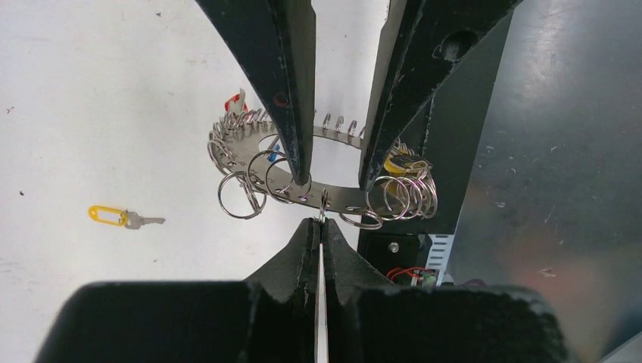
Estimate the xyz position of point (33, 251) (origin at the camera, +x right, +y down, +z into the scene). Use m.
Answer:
(-0.390, 0.090, 0.434)

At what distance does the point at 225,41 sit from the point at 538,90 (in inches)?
15.61

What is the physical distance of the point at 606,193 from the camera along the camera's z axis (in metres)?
0.42

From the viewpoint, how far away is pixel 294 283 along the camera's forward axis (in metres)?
0.08

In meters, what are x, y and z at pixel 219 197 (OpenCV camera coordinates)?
(-0.123, 0.015, 0.384)

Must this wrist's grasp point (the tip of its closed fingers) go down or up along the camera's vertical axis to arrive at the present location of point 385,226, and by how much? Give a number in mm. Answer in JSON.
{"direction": "down", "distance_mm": 36}

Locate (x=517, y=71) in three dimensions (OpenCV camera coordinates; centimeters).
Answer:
(21.1, -12.4, 35.6)

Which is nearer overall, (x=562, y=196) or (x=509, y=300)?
(x=509, y=300)

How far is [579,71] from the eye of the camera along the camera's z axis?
14.07 inches

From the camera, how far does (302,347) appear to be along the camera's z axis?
63mm

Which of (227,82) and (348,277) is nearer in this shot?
(348,277)

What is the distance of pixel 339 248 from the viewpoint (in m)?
0.10

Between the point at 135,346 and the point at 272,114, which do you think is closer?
the point at 135,346

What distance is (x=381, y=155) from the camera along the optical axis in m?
0.11

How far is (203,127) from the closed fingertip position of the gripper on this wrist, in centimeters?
27.5

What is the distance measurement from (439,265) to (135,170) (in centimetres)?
41.2

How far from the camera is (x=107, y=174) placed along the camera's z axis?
393mm

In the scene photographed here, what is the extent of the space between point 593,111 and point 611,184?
0.11 metres

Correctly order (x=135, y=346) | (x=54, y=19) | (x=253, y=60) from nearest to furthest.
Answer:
1. (x=135, y=346)
2. (x=253, y=60)
3. (x=54, y=19)

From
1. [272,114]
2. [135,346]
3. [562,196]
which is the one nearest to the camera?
[135,346]

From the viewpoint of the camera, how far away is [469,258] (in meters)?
0.45

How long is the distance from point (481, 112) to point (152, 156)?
385 mm

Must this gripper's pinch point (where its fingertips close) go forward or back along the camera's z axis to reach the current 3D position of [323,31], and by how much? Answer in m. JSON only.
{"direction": "forward", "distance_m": 0.187}

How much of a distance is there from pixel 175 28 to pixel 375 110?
12.67 inches

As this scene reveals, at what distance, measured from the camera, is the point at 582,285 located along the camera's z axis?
0.47 m

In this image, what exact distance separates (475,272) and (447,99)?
251 mm

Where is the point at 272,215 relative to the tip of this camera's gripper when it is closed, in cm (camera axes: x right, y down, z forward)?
(-6.5, 2.1, 27.0)
